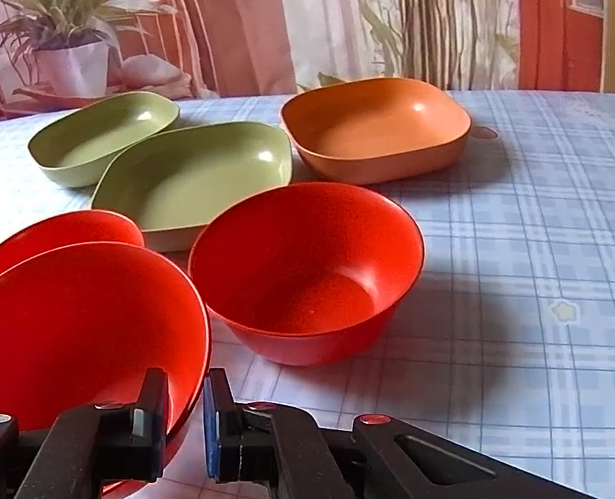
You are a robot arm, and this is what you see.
* **distance pixel (388, 83) to the bench at (593, 262):** 25.8 cm.
* **the bench at (593, 262) distance from lens:** 30.0 cm.
* **lens-to-pixel (553, 162) distance:** 39.4 cm.
* **which nearer pixel (437, 200) or pixel (388, 83):** Pixel (437, 200).
* **lens-to-pixel (392, 74) distance:** 62.6 cm.
* **depth at pixel (175, 217):** 38.3 cm.
